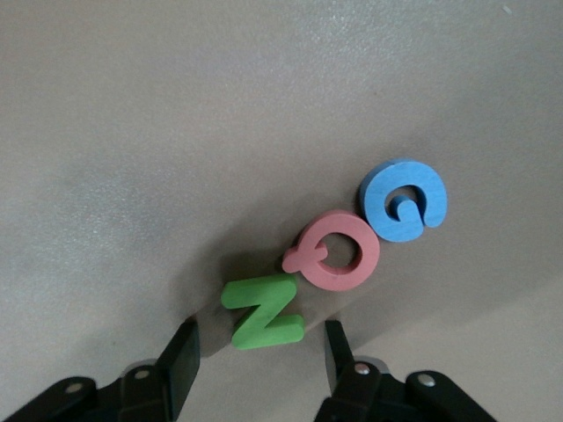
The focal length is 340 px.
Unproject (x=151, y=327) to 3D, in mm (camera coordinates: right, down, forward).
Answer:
(-60, 53, 155)

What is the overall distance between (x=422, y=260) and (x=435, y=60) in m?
0.080

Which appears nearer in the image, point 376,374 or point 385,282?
point 376,374

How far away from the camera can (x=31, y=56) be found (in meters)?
0.123

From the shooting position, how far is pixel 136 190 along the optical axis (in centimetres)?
13.7

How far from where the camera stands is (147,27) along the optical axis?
12.1 cm

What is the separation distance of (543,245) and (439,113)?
0.244 ft

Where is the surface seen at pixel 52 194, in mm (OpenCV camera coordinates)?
(-94, -7, 138)

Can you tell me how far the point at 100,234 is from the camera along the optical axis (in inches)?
5.60

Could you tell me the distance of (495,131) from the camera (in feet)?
0.429

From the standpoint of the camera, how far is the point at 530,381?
16.3 cm

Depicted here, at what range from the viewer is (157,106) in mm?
128

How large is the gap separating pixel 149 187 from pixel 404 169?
0.100m

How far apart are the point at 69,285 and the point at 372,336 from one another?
5.43 inches

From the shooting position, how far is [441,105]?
5.05 inches

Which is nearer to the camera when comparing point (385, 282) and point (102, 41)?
point (102, 41)

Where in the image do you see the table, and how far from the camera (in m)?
(259,363), 0.160 m
